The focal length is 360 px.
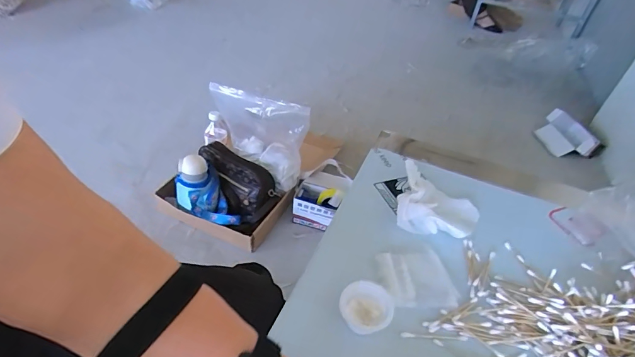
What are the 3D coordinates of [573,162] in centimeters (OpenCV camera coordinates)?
(103.7, -6.4, 142.1)

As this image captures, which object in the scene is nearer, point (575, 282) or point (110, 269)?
point (110, 269)

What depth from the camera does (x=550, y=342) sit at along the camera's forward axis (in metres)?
0.37

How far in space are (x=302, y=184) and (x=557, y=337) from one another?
78.6 centimetres

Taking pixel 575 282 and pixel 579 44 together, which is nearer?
pixel 575 282

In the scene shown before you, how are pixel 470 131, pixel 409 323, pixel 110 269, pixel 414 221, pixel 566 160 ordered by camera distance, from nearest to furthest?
pixel 110 269, pixel 409 323, pixel 414 221, pixel 566 160, pixel 470 131

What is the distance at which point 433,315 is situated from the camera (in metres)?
0.39

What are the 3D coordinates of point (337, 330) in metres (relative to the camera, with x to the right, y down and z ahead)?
(0.021, 0.159, 0.383)

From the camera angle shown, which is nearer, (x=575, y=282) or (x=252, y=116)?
(x=575, y=282)

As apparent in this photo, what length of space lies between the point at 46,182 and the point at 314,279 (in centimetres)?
27.4

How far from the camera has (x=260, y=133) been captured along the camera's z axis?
3.464 feet

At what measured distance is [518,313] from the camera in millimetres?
394

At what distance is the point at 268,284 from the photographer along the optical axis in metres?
0.42

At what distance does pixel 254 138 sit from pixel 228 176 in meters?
0.15

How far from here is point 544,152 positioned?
1.53 meters

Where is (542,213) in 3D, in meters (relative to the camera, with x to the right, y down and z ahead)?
(0.343, 0.054, 0.538)

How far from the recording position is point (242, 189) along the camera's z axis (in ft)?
3.31

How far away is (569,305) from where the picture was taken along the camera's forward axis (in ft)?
1.29

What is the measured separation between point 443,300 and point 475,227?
0.15 meters

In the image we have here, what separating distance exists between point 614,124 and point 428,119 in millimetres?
827

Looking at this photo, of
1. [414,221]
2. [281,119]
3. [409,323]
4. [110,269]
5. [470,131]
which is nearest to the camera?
[110,269]

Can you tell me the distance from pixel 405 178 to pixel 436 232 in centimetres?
11.7

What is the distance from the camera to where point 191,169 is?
0.95 metres
